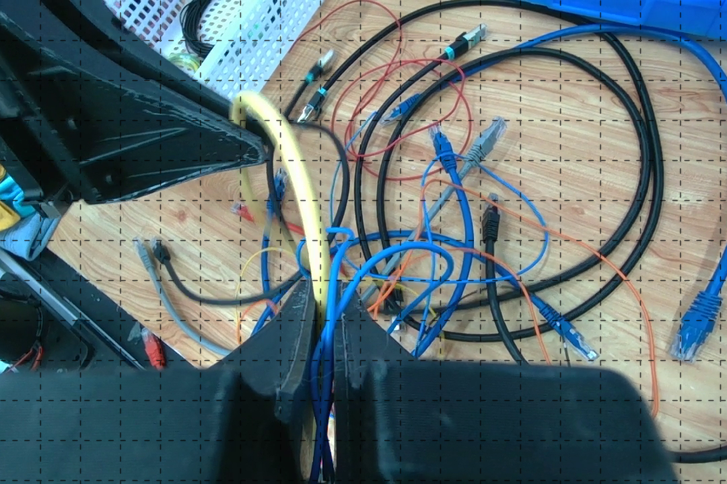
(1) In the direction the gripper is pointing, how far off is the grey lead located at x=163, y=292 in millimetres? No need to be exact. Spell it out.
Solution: one hundred fifty-four millimetres
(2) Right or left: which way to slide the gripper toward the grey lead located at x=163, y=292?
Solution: left
